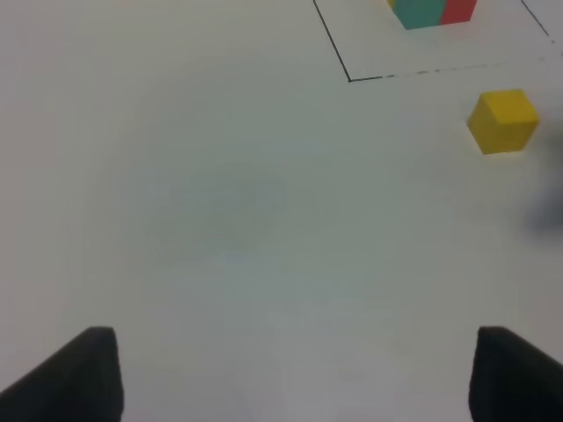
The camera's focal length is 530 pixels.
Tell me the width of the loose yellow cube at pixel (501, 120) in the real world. 6.1 cm
